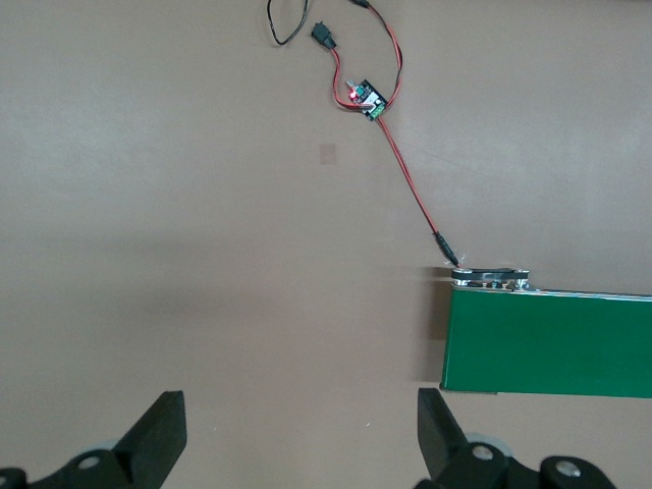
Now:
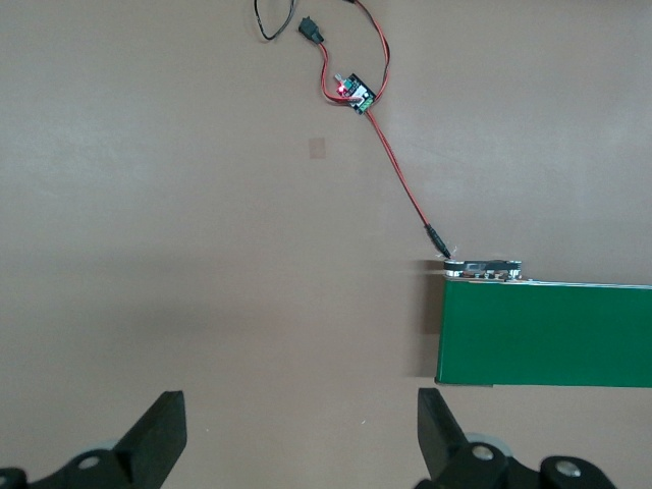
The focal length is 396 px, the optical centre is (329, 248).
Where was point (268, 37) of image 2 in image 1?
[280, 41]
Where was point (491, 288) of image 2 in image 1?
[498, 298]
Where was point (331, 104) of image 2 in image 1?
[343, 110]
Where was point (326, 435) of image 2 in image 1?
[331, 436]
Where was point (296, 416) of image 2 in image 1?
[302, 417]
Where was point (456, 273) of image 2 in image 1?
[464, 282]
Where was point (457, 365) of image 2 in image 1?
[463, 372]
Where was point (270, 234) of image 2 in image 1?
[279, 239]
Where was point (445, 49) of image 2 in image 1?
[459, 56]
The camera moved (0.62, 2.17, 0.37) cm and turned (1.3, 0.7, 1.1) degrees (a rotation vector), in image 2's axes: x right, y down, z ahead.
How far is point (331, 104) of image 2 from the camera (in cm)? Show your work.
Match in image 1: (343, 110)
Lens distortion: small
Without the rotation = (343, 110) rotated by (-1.3, -0.7, -1.1) degrees = (336, 120)
Parallax in y = 120 − 104 = 16 px
Pixels from centre = 120 − 248 = -128 px
Depth = (focal length × move down − pixels from centre × move ahead) ÷ parallax = (396 × 2.17 − (-128) × 0.37) ÷ 16 = (859.32 − (-47.36)) ÷ 16 = 906.68 ÷ 16 = 56.7 cm
